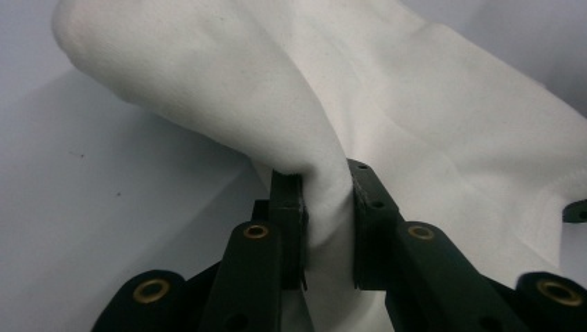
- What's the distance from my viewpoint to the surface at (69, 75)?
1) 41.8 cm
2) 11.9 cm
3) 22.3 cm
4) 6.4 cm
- 2
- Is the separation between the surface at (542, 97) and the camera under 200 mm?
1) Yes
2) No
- 1
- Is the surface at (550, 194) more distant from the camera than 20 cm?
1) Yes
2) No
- 2
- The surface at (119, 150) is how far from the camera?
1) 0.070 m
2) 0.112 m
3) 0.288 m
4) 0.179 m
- 2
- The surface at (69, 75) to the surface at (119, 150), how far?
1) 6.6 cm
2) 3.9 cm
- 2
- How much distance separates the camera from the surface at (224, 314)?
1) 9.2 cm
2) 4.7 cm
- 2
